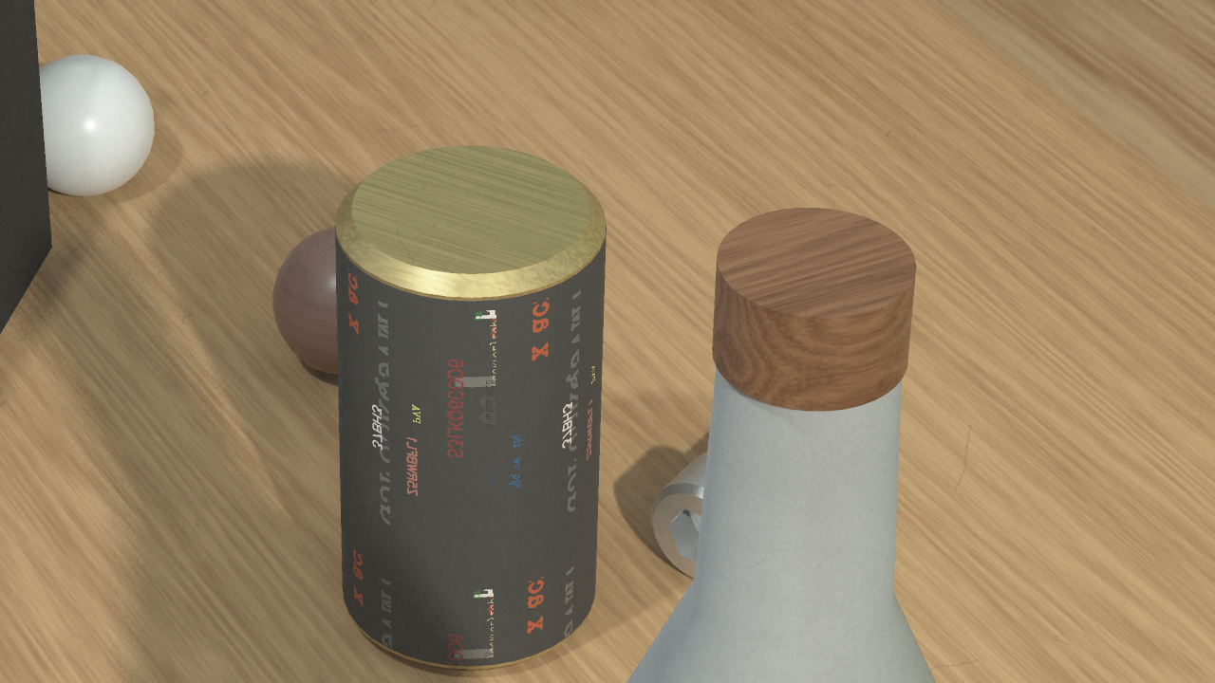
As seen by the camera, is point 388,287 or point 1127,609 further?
point 1127,609

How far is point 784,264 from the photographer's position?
1.806 ft

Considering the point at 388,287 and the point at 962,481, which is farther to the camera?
the point at 962,481

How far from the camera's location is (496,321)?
34.33 inches

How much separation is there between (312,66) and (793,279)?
0.654 meters

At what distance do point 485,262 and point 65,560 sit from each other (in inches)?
6.67

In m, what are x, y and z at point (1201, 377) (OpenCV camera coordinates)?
(0.170, 0.010, 1.054)

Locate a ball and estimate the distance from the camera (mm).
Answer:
(93, 124), 1090 mm

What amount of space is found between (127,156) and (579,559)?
24.2 centimetres

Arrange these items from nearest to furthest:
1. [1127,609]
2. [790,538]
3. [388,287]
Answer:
[790,538] < [388,287] < [1127,609]

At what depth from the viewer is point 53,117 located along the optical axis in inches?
42.91

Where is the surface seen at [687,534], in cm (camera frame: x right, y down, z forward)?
(2.1, 5.1, 97.0)

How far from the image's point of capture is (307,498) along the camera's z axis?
0.996 metres

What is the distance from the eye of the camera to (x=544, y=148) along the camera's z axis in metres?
1.147

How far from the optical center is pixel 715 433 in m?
0.565

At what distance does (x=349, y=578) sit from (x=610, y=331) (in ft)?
0.509

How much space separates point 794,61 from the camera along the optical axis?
119.5 cm

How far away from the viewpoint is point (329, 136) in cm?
115.0
